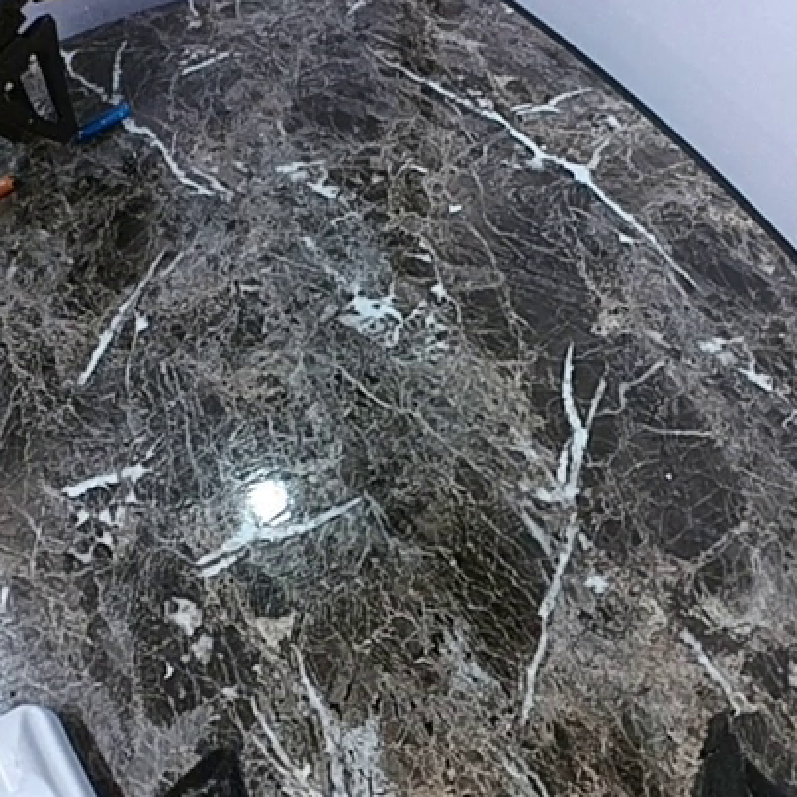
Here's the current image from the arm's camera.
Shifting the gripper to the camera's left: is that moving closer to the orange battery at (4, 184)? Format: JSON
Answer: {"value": "yes"}
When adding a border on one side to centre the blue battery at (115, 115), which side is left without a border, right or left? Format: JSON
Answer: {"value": "right"}
